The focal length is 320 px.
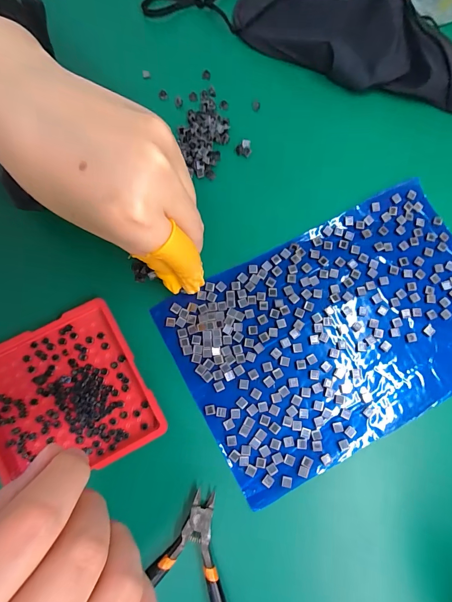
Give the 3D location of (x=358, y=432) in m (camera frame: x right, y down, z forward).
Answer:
(0.088, 0.089, 0.198)

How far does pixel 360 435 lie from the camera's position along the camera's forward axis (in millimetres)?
197

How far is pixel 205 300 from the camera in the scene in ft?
0.740

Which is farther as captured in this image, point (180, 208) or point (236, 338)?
point (236, 338)

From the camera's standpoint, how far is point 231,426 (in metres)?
0.198

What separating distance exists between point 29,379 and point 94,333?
0.164 feet

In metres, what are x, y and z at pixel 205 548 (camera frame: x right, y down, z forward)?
(-0.012, 0.148, 0.169)

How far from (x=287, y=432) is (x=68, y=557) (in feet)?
0.469

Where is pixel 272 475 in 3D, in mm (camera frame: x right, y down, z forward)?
(30, 113, 187)

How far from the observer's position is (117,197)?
143 millimetres

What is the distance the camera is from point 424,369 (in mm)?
214

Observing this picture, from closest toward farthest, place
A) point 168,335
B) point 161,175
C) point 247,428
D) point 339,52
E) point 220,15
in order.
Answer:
point 161,175 → point 247,428 → point 168,335 → point 339,52 → point 220,15

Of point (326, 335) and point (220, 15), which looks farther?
point (220, 15)

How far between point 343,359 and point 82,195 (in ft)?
0.591

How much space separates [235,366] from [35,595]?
150 millimetres

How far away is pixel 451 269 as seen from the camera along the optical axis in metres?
0.239

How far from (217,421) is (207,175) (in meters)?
0.182

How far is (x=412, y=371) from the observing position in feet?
0.701

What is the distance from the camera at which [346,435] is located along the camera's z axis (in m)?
0.196

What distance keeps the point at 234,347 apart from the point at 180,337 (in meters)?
0.037

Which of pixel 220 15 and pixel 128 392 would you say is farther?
pixel 220 15

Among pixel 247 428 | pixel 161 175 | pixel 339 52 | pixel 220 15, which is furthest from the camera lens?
pixel 220 15

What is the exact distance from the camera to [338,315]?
8.85 inches
